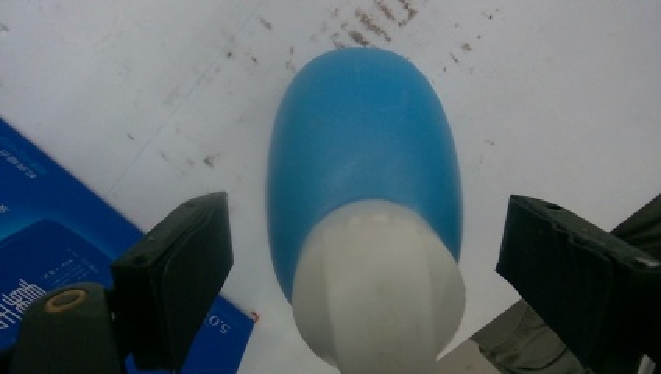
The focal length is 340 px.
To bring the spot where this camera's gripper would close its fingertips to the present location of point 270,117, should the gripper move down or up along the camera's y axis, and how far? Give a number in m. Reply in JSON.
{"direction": "up", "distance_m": 0.057}

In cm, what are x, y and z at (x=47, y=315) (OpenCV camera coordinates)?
(-4.8, 2.2, 5.7)

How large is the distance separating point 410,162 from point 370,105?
1.7cm

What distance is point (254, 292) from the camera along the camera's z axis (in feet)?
0.914

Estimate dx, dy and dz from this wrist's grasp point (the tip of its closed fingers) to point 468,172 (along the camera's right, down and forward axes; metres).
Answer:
(0.092, -0.019, 0.135)

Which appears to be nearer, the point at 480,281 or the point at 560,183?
the point at 560,183

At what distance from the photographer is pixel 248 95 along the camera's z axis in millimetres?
234

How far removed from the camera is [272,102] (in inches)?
9.26

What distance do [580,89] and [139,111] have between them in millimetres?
308

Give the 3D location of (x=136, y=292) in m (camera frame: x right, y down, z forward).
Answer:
(-0.037, 0.020, 0.064)

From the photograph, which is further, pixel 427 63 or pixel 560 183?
pixel 560 183

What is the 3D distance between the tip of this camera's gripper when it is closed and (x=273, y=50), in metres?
0.157

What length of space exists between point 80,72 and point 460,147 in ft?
0.888

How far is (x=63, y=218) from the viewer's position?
21.7cm

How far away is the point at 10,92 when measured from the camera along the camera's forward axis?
23.5 cm

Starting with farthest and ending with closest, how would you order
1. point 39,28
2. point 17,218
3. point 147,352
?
point 39,28 > point 17,218 > point 147,352

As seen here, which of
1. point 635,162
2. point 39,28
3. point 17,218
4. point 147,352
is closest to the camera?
point 147,352

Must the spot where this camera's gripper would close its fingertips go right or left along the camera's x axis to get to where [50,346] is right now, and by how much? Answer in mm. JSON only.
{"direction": "left", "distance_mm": 52}

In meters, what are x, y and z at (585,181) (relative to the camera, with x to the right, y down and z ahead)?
(0.189, -0.004, 0.249)

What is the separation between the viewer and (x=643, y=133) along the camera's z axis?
23.9 cm

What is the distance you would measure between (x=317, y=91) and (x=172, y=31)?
0.190 m

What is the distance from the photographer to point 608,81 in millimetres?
230

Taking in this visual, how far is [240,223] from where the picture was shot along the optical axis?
0.261 meters

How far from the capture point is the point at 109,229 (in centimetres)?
23.8

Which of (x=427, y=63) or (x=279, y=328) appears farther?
(x=279, y=328)

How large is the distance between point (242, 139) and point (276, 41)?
0.071m

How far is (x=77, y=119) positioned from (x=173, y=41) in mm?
92
